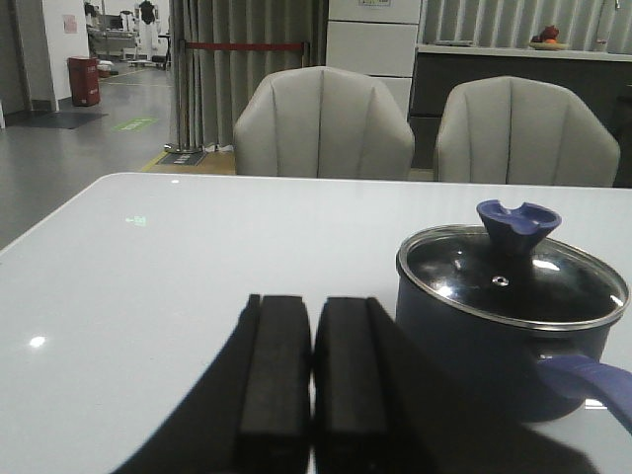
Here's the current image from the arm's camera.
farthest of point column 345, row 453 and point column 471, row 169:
point column 471, row 169
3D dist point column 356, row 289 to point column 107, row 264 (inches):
11.3
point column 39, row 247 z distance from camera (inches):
23.3
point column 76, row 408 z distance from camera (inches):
13.9
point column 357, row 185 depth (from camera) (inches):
35.0
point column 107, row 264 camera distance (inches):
22.1
